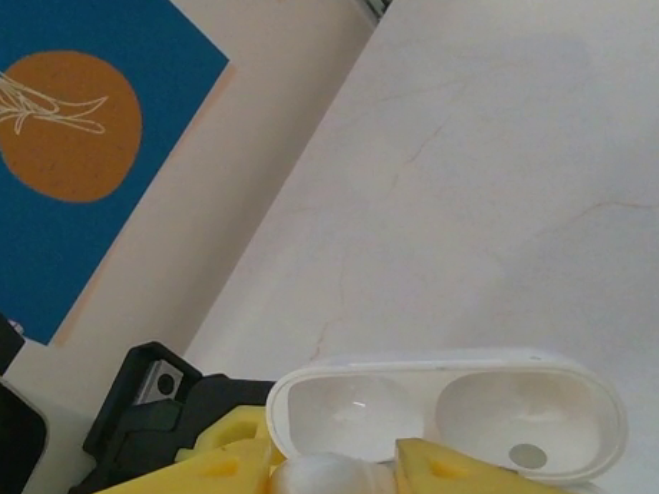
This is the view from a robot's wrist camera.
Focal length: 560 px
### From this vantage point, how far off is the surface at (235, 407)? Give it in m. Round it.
0.13 m

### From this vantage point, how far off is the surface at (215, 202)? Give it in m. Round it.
0.74 m

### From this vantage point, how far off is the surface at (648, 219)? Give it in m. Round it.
0.42 m

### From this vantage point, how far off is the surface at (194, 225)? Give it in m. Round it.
0.73 m

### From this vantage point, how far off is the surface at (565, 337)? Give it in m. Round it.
0.42 m

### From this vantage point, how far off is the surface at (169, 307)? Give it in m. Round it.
0.73 m

